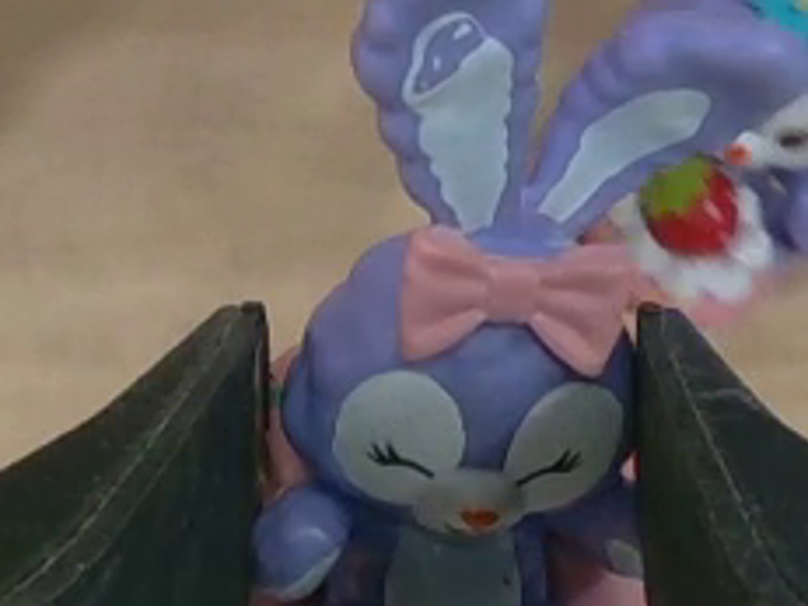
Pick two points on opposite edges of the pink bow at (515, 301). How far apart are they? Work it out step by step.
True size ≈ 2.1 cm
Opposite edges: (403, 291), (622, 312)
Apparent size = √((622 − 403)² + (312 − 291)²) = 220 px
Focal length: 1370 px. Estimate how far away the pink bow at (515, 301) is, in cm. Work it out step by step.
Depth = focal length × true size / apparent size = 1370 × 2.1 / 220 = 13.1 cm
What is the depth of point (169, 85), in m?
0.213
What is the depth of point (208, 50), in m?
0.218
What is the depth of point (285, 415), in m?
0.137
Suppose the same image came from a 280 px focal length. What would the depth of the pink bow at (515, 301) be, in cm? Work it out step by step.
Depth = focal length × true size / apparent size = 280 × 2.1 / 220 = 2.7 cm
